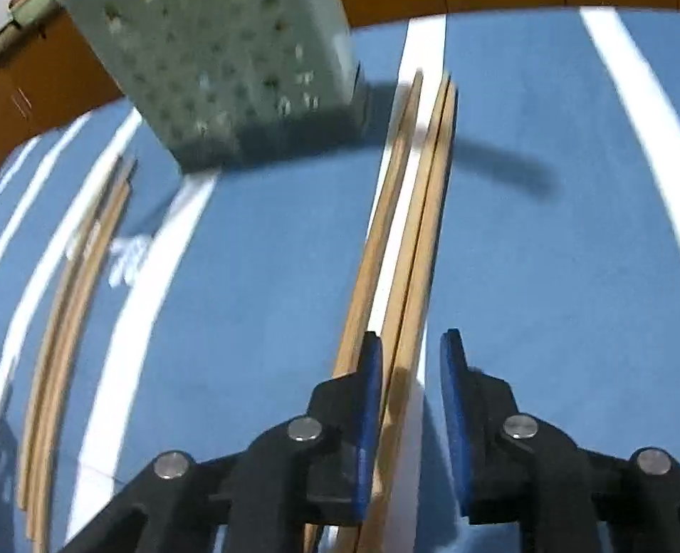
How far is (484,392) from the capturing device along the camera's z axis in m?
0.09

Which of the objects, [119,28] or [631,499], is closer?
[631,499]

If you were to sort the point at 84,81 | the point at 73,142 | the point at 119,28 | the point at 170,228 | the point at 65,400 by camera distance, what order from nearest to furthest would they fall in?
the point at 119,28, the point at 65,400, the point at 170,228, the point at 73,142, the point at 84,81

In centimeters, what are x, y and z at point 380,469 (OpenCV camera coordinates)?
(1.1, 6.2, 13.2)

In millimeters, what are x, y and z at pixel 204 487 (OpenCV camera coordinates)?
(-27, 41, 75)

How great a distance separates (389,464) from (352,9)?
136.2 cm

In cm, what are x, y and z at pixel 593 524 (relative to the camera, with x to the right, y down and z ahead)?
(3.7, 4.0, 5.1)

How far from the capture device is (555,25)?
239 millimetres

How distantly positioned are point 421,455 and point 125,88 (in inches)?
9.13

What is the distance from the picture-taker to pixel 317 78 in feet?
0.65

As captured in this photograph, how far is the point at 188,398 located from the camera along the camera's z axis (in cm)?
17.1

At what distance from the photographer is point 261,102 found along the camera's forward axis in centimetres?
21.3

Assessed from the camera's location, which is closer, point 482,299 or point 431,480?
point 431,480

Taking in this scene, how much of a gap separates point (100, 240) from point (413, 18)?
125.4cm

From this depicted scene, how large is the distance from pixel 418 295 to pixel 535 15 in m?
0.24

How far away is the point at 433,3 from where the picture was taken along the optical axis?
1116 mm

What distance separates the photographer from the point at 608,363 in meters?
0.12

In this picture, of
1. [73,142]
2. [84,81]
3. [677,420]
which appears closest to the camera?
[677,420]

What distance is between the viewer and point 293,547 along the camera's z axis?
2.26 inches

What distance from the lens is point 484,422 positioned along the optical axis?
82mm

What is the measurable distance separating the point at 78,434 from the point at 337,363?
14.2 centimetres

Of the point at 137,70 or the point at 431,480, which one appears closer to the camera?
the point at 431,480

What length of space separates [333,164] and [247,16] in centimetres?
8.8
